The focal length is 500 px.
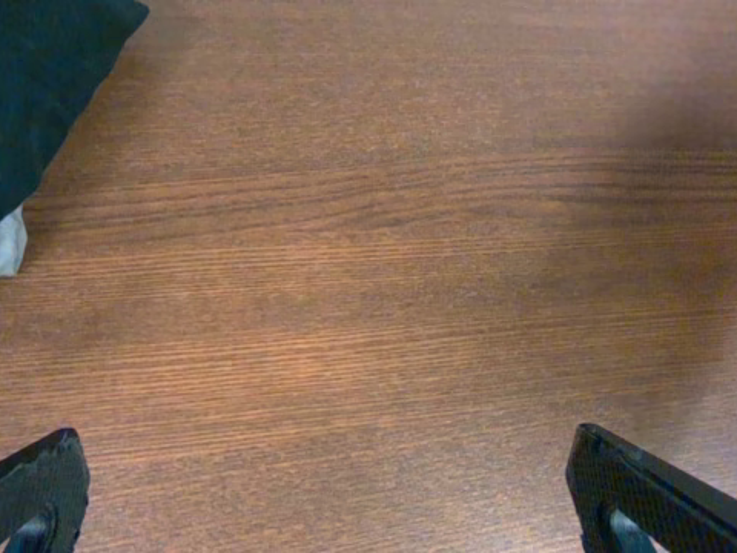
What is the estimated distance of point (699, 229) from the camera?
0.31 meters

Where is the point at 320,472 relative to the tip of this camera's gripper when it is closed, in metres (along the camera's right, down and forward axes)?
(-0.013, 0.051, 0.121)

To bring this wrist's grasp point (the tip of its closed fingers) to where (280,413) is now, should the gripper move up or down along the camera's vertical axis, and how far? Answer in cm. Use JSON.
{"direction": "down", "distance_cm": 2.8}

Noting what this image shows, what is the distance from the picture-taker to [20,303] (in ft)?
0.69

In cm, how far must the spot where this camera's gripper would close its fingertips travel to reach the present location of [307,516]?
13.3

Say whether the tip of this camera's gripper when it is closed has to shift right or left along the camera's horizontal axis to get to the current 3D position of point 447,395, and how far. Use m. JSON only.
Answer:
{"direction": "right", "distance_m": 0.045}

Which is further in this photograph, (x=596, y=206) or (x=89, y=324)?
(x=596, y=206)

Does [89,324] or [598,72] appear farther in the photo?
[598,72]

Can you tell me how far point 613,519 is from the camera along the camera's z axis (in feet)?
0.28

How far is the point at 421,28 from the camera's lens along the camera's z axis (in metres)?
0.33

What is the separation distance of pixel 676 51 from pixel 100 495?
448 mm

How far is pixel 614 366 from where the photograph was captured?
0.27 m

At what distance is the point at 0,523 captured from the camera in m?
0.07

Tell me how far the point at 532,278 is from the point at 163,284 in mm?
190

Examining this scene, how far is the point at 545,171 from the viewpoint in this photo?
304mm

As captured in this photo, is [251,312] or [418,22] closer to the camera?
[251,312]

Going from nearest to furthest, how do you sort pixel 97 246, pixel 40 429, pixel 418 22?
pixel 40 429, pixel 97 246, pixel 418 22

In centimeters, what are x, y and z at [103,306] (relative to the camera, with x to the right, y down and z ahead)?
(-12.1, 1.4, 21.9)

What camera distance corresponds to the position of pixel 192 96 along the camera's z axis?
270mm

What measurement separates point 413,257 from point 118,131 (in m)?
0.17

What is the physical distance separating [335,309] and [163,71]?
16.7 cm

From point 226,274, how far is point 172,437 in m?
0.08

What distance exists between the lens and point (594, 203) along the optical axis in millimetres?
302

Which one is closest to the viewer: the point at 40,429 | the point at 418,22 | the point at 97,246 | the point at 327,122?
the point at 40,429

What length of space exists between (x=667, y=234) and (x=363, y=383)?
0.21 meters

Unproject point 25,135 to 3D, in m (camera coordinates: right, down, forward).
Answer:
(-0.140, -0.057, 0.192)

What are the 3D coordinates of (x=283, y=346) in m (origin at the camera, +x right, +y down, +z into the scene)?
(-0.040, 0.033, 0.232)
